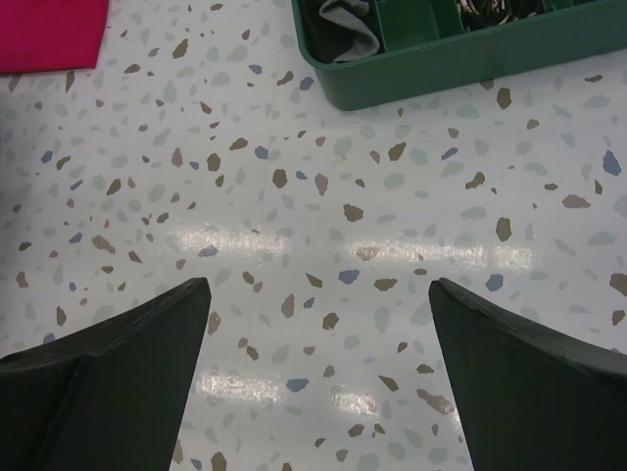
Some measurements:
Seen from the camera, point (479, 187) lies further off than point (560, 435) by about 264 mm.
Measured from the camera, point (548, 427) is 73 mm away.
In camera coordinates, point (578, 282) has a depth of 307 mm.
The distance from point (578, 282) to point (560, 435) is 288 mm.
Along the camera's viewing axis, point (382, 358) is 323 mm out.
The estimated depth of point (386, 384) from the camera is 319 mm.
